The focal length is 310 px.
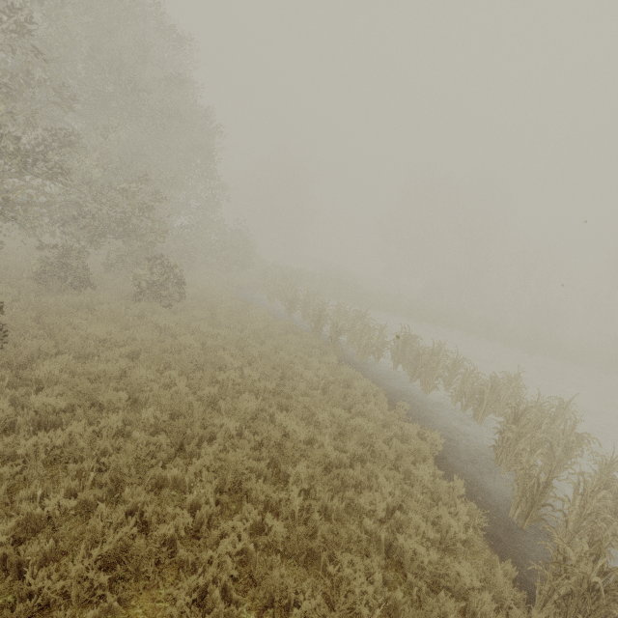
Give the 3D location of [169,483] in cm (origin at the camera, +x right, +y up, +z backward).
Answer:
(-246, -307, -544)

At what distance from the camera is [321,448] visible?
22.5 ft

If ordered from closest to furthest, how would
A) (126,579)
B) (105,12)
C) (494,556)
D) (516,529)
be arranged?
(126,579)
(494,556)
(516,529)
(105,12)

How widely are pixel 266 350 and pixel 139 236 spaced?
873 centimetres

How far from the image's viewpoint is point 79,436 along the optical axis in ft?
18.2

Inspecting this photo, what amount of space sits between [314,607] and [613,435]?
1576 cm

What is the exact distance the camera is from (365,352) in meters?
13.9

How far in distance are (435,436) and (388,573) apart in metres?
3.98

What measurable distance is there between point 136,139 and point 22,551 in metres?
19.6

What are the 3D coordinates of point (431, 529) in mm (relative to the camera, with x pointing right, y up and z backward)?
(2188, -3952, -5535)

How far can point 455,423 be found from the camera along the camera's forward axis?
412 inches

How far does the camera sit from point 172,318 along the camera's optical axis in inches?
475

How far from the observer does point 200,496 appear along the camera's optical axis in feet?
16.9

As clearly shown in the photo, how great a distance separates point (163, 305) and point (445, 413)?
1210 cm

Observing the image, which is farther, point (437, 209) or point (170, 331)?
point (437, 209)

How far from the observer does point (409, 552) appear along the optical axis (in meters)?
4.76

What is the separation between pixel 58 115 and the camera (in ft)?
47.5

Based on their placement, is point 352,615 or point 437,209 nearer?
point 352,615

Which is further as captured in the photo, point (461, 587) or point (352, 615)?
point (461, 587)

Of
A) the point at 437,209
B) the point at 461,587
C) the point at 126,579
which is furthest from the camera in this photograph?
the point at 437,209

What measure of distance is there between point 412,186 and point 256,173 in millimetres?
27793

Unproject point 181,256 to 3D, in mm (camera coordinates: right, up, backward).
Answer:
(-9258, 3808, -22359)
